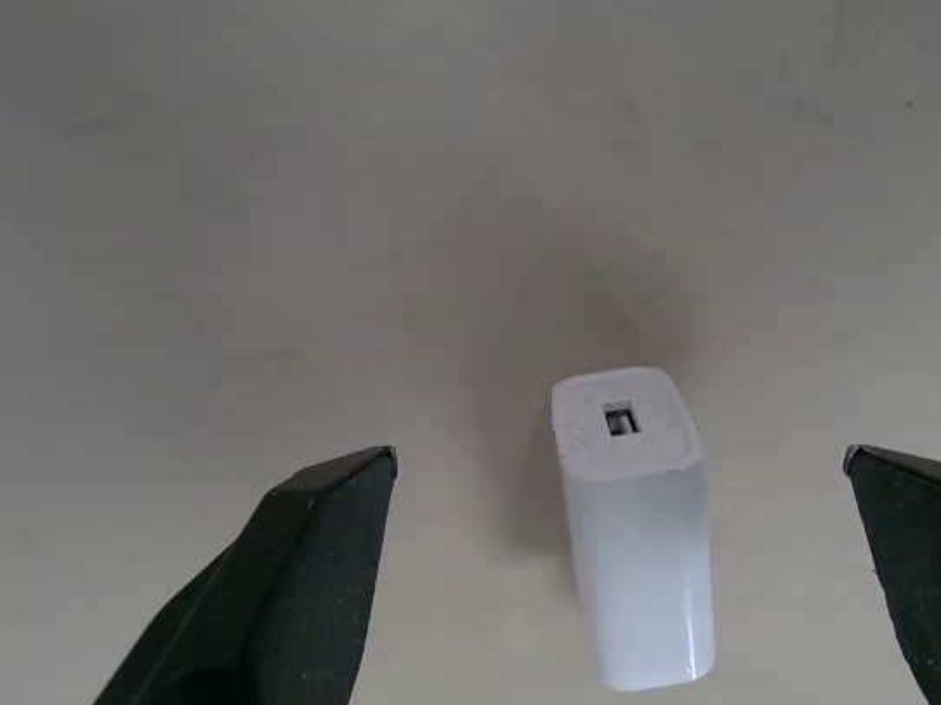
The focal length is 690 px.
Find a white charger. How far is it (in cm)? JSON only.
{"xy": [638, 554], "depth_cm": 10.9}
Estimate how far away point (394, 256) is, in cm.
11.7
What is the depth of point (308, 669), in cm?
7.0
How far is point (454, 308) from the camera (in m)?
0.123
